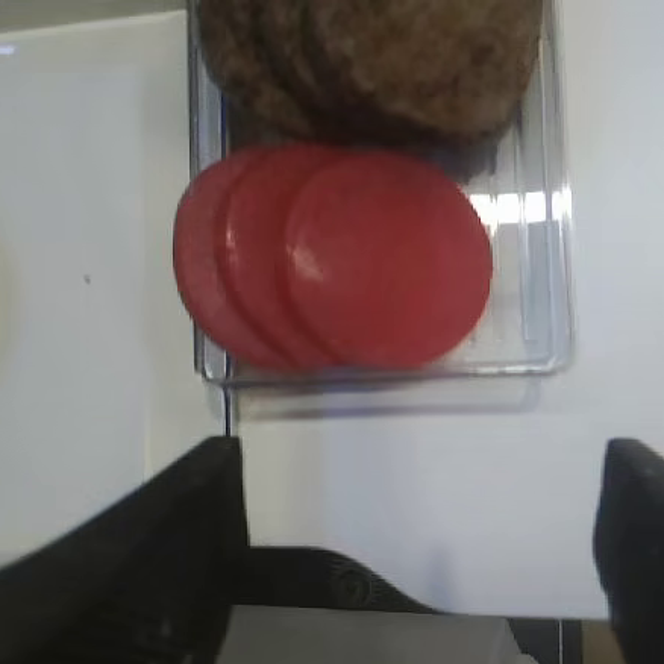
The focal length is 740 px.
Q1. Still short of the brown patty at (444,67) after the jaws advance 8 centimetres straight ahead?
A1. yep

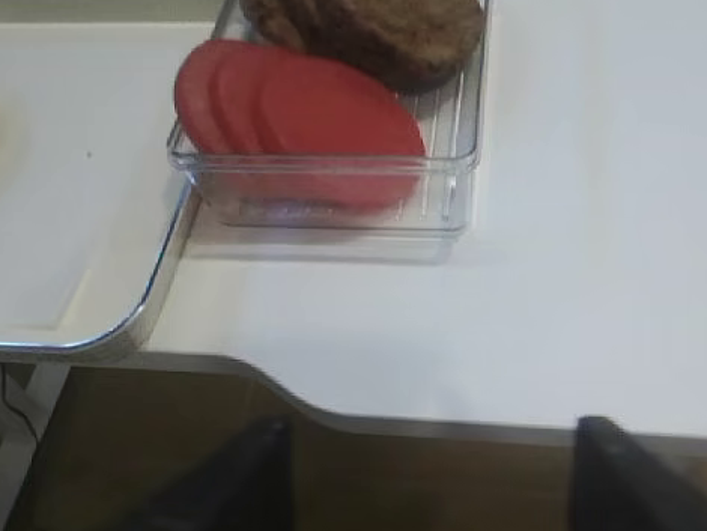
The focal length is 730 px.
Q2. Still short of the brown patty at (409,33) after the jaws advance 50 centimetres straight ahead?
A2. nope

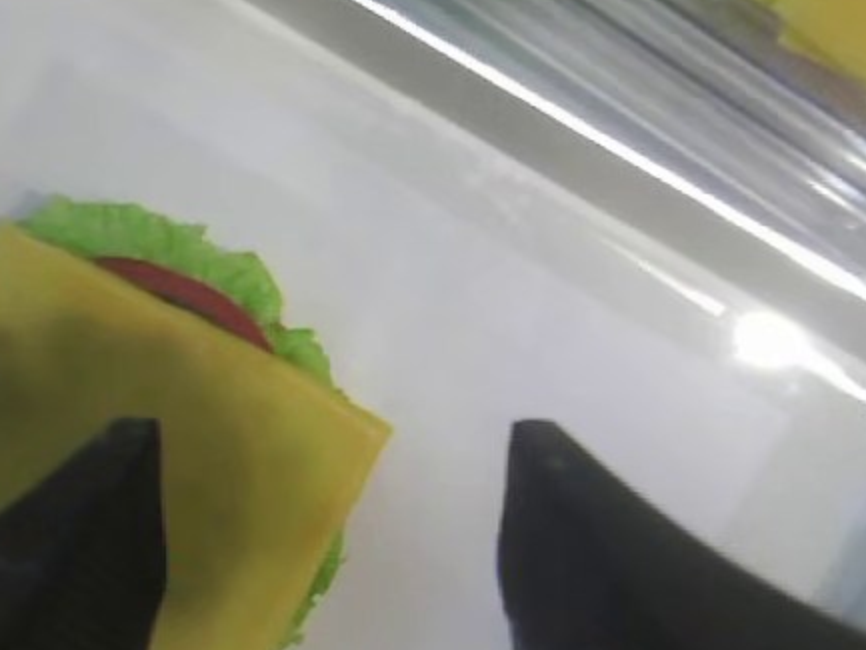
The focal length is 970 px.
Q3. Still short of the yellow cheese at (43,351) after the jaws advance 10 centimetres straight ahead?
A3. nope

